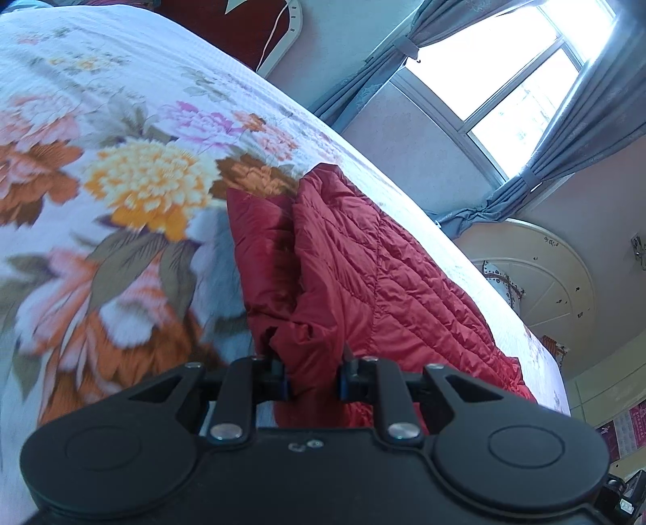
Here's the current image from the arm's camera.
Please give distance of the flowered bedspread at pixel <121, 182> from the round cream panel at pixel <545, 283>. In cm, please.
About 201.7 cm.
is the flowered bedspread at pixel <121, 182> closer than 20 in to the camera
Yep.
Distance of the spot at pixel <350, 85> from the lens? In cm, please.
About 105.8 cm.
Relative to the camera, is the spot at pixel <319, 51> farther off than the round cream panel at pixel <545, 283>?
Nope.
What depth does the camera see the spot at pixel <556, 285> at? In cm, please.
About 145.7 cm.
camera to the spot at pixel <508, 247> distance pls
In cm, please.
About 140.2 cm.
